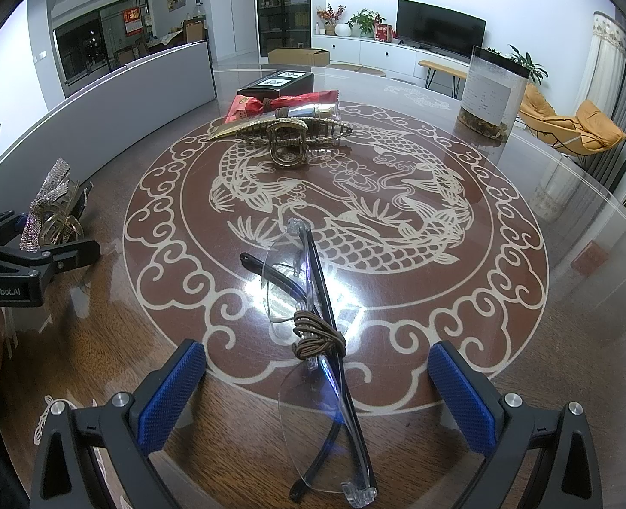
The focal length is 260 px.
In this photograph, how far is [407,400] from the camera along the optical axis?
99 millimetres

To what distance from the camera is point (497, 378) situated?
0.100 m

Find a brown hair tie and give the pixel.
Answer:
(317, 337)

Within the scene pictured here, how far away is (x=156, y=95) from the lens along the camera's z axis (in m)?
0.254

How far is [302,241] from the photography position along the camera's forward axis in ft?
0.502

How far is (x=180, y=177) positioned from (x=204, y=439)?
0.200 m

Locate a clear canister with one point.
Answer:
(491,92)

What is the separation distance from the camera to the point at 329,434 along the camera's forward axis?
92 mm

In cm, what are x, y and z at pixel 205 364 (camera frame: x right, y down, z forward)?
(-5.0, 5.0, 10.8)

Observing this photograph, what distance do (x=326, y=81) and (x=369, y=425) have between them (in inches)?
18.22

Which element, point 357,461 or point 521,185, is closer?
point 357,461

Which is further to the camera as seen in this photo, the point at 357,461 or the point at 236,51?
the point at 236,51

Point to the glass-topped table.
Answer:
[547,315]

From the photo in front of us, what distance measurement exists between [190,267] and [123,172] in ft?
0.598

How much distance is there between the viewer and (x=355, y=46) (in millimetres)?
2150

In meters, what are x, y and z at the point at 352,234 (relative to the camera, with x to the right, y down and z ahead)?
(0.024, -0.012, 0.159)

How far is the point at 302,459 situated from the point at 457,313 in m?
0.106

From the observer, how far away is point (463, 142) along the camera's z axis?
0.252m

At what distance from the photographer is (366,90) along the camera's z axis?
13.73 inches

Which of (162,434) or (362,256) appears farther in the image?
(362,256)
